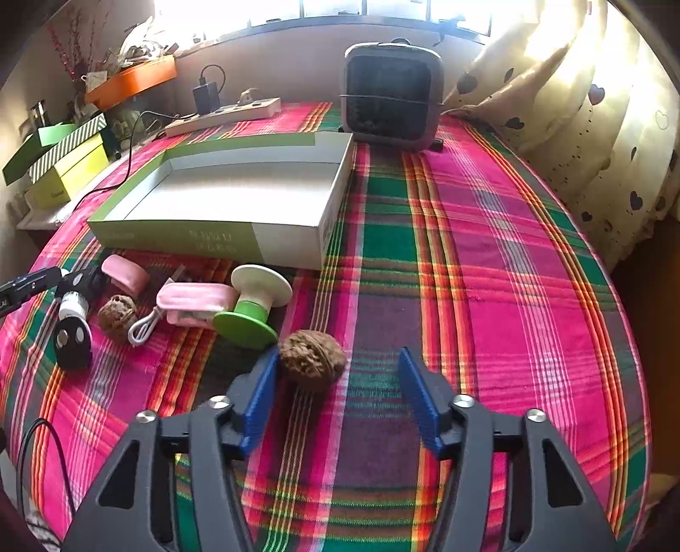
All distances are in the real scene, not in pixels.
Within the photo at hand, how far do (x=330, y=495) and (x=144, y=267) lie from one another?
204mm

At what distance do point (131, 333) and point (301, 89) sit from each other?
0.61m

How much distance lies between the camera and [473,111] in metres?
0.38

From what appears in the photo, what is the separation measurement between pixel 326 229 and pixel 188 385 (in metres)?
0.12

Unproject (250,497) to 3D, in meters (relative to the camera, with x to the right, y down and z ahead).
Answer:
(-0.039, 0.095, 0.083)

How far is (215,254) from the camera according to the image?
0.17 meters

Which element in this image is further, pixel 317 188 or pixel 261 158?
pixel 261 158

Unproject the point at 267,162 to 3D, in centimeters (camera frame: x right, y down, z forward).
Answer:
(-7.7, -13.3, 25.5)

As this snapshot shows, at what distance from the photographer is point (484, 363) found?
12.1cm

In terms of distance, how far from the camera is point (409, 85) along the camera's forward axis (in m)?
0.21

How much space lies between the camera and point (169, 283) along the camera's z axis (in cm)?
13.7

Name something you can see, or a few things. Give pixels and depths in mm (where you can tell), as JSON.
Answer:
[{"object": "small dark fan heater", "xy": [393, 98], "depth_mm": 227}, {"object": "pink clip", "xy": [194, 304], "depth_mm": 121}, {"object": "black torch", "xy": [73, 340]}, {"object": "walnut", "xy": [313, 361], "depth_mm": 104}, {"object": "curtain", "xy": [595, 128]}]

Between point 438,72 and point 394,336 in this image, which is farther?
point 438,72

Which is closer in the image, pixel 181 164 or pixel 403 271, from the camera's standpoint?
pixel 403 271

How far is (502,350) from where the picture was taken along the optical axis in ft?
0.41

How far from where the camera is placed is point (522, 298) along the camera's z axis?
0.15 meters

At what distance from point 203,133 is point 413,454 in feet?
1.78

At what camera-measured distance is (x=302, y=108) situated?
1.421 ft
